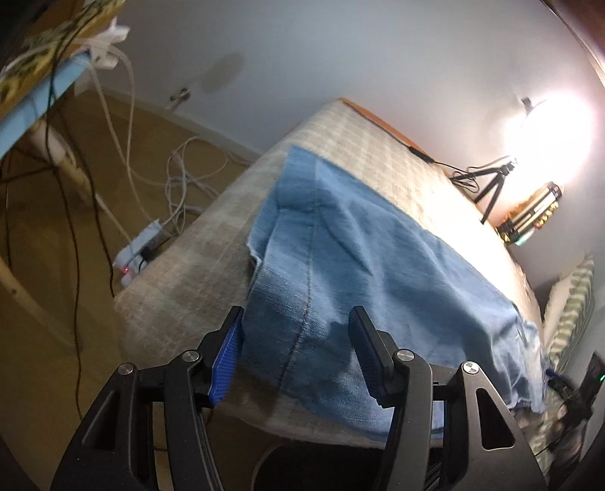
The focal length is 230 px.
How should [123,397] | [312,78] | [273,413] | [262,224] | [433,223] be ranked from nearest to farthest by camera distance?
[123,397] < [273,413] < [262,224] < [433,223] < [312,78]

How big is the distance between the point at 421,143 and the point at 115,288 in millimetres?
737

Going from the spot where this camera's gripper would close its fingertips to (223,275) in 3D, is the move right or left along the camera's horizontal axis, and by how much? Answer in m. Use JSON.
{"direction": "left", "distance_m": 0.044}

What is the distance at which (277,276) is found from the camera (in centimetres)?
11.9

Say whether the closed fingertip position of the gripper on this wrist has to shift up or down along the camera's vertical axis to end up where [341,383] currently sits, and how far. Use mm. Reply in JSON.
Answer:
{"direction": "down", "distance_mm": 31}

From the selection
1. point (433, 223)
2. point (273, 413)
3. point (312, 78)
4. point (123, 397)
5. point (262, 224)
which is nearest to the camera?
point (123, 397)

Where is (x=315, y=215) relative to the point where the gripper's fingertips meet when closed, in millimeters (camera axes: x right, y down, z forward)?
(12, -60, 29)

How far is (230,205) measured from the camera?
0.529ft

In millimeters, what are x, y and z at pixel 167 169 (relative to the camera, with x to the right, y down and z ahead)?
(-344, -219, 517)

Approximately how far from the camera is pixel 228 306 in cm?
12.2

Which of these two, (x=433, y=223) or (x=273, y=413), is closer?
(x=273, y=413)

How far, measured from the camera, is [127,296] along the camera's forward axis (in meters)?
0.10

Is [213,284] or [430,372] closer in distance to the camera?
[430,372]

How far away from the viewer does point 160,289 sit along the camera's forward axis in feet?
0.37

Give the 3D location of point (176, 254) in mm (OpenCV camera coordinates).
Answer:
(-75, 1, 130)

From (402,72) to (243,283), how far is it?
51.1 centimetres

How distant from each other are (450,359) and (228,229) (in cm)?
20.1

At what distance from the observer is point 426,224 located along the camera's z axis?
0.27 metres

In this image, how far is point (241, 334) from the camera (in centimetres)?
10.0

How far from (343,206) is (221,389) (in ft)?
0.47

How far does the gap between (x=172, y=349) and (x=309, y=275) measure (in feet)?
0.28

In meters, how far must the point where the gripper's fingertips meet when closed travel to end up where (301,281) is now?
0.02

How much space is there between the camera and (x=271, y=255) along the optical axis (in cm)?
12.8

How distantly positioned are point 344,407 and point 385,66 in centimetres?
55.1

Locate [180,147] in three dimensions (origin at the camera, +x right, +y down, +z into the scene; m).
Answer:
(-0.341, -0.303, 0.565)

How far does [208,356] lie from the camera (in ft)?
0.24
